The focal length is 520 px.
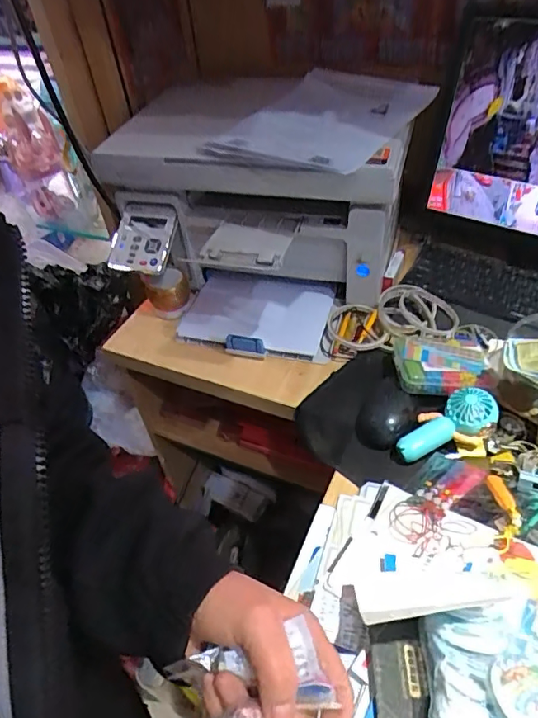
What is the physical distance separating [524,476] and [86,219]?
0.889 m

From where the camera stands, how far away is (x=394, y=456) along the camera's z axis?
603 millimetres

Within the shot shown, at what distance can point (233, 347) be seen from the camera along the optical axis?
2.412ft

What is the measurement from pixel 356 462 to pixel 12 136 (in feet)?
3.004

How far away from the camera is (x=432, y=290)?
75.8 centimetres

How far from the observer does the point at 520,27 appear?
680 millimetres

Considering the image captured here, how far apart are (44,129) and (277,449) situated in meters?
0.746

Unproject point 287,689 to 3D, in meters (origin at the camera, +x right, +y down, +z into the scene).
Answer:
(0.009, 0.164, 0.256)

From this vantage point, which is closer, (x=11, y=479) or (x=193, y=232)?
(x=11, y=479)

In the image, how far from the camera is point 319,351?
72.7cm

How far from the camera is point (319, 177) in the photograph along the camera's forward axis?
623mm

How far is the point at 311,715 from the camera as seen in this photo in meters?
0.274

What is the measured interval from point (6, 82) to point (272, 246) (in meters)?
0.939

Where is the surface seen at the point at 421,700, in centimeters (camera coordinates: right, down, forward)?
(10.8, 24.3, 36.7)

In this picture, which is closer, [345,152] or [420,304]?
[345,152]

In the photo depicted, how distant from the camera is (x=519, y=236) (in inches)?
30.54

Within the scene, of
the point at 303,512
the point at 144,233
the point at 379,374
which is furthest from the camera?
the point at 303,512

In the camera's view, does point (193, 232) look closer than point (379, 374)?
No

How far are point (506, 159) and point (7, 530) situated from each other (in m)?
0.789

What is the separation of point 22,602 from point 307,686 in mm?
162

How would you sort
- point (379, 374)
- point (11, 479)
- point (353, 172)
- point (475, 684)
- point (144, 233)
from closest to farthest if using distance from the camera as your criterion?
point (11, 479) → point (475, 684) → point (353, 172) → point (379, 374) → point (144, 233)

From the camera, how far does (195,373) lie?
729 millimetres

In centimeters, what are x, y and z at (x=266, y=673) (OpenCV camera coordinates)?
(-0.1, 15.6, 25.7)
